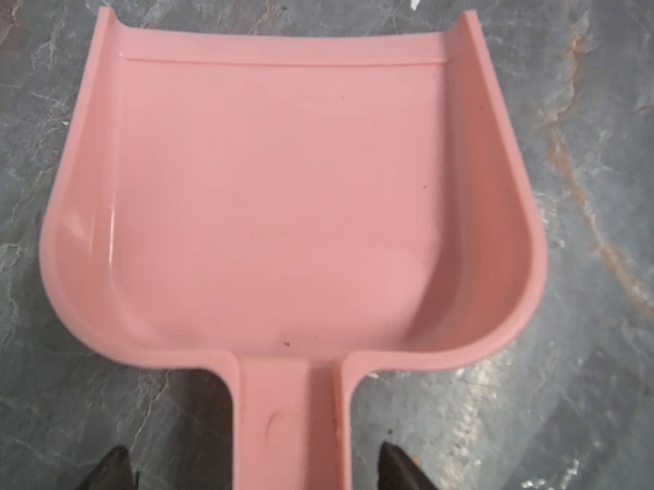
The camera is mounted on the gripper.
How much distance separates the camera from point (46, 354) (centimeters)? approx. 11.2 cm
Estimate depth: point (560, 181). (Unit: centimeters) approx. 15.7 cm
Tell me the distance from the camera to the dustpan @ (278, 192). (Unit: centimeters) approx. 13.7 cm
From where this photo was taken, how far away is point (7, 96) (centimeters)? approx. 13.5 cm
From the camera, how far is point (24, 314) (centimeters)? approx. 11.4 cm
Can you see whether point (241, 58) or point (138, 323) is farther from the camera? point (241, 58)
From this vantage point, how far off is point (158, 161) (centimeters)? approx. 13.3 cm
